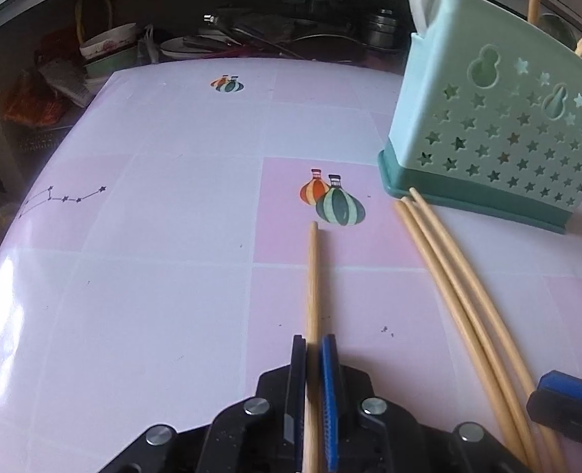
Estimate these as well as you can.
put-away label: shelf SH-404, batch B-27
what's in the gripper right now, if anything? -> It has a thin wooden stick between its fingers.
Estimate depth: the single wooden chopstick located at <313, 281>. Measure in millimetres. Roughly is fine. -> about 149 mm
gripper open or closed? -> Closed, or very nearly.
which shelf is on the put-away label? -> SH-404
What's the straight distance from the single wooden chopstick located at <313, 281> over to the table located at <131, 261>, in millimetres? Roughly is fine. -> about 98 mm
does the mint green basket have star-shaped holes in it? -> Yes, lots of them.
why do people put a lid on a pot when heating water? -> It traps heat and steam so the water boils sooner.
